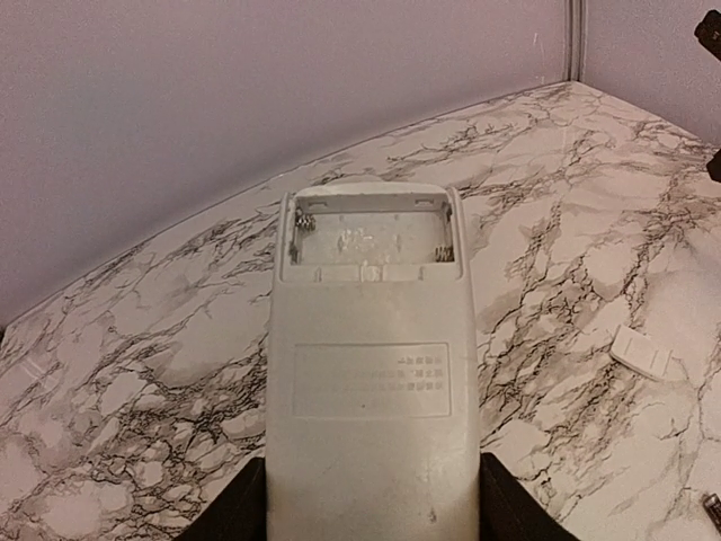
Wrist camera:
Measured from the camera, pixel [241, 147] is four hundred ninety millimetres away.
Along the camera's viewing axis, pixel [238, 234] is four hundred twenty-six millimetres out.
Pixel [340, 140] lies at roughly five hundred forty-seven millimetres from the camera.
In this image, pixel [605, 141] is behind pixel [82, 139] by roughly sixty millimetres.
Along the camera's viewing axis, pixel [597, 41] is five hundred fifty-two millimetres out.
